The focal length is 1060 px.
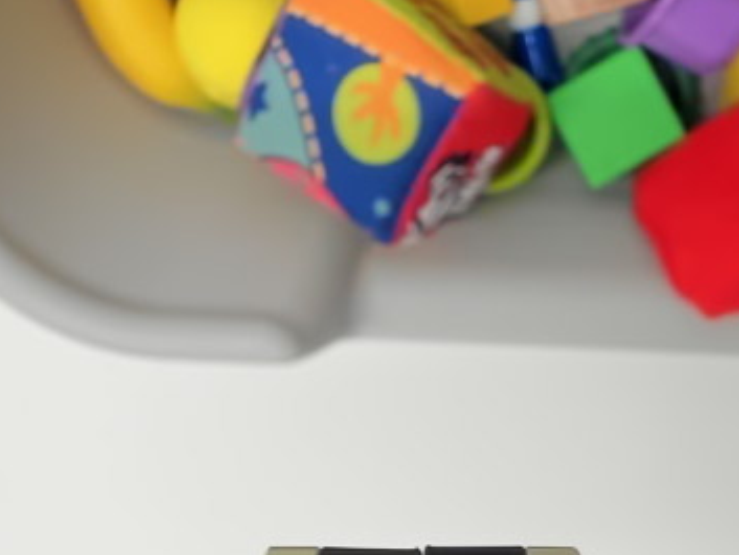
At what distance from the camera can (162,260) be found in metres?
0.425

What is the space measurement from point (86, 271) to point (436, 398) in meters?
0.195

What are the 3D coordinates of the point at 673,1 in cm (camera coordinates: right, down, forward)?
(11.8, -10.8, 40.9)

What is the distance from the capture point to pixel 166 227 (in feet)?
1.443

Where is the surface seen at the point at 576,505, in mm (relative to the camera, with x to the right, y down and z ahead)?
(108, 119, 542)

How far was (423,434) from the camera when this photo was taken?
53.7 centimetres

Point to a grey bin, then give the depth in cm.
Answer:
[91, 237], 42.0 cm

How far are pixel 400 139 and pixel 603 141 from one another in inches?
4.77

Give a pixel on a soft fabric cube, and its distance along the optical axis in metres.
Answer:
[375,101], 0.369 metres

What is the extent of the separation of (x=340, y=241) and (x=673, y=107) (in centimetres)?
16.2

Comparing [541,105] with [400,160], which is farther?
[541,105]

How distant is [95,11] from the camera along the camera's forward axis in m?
0.454

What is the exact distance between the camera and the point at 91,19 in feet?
1.506

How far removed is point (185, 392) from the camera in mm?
540

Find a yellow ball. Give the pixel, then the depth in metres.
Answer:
(225, 30), 0.425 metres

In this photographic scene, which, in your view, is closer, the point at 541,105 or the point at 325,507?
the point at 541,105

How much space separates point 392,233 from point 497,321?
84mm

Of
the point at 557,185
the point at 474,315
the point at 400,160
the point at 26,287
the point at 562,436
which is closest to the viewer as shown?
the point at 400,160

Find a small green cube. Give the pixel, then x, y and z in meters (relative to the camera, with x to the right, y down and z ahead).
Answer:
[616, 112], at (0.105, -0.070, 0.445)

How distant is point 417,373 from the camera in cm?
52.9

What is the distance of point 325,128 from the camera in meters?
0.380

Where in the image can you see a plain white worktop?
(30, 509)
